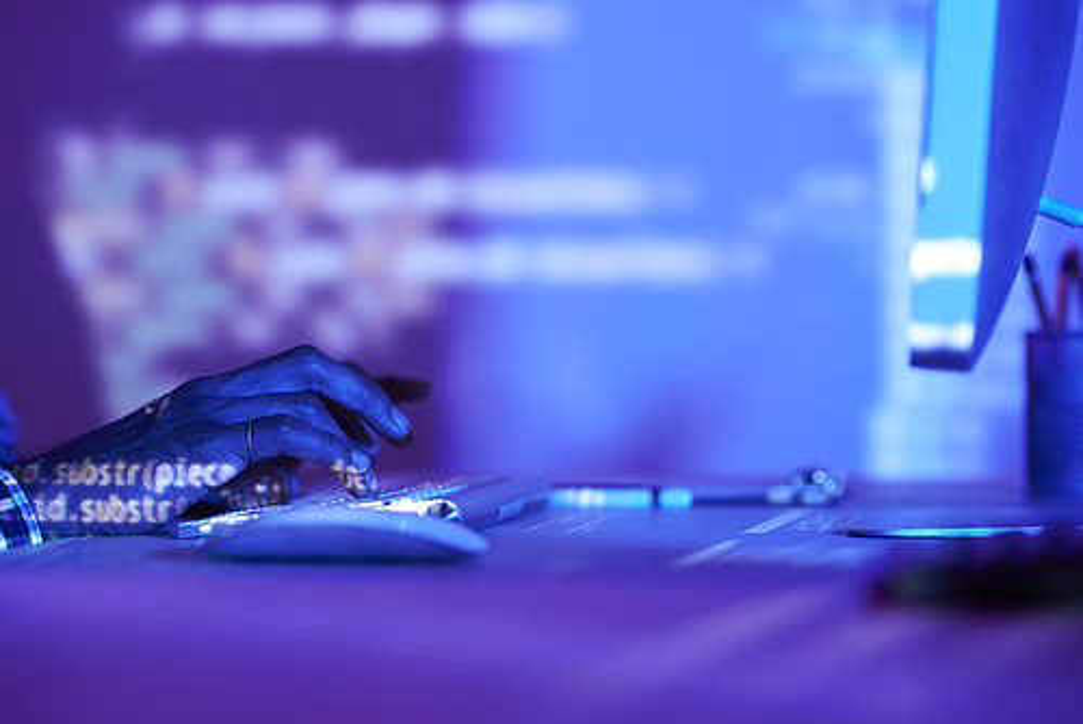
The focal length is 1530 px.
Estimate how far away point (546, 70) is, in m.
1.134
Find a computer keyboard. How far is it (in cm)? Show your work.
Location: (408, 501)
Edge pixels: (170, 532), (546, 493)
Apparent size = sqrt((546 - 170)^2 + (532 - 493)^2) = 378 px
Actual size ≈ 18.3 cm
Depth = focal length * actual size / apparent size = 1530 * 18.3 / 378 = 74.1 cm
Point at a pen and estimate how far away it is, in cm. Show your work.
Location: (1038, 289)
Edge pixels: (1027, 254), (1047, 328)
Apparent size = sqrt((1047 - 1027)^2 + (328 - 254)^2) = 77 px
Actual size ≈ 4.4 cm
Depth = focal length * actual size / apparent size = 1530 * 4.4 / 77 = 87.4 cm
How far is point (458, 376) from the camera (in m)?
1.151
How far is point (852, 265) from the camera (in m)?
1.087
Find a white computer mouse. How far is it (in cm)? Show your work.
Location: (345, 536)
Edge pixels: (200, 543), (484, 538)
Apparent size = sqrt((484 - 200)^2 + (543 - 538)^2) = 284 px
Actual size ≈ 10.7 cm
Depth = focal length * actual size / apparent size = 1530 * 10.7 / 284 = 57.6 cm
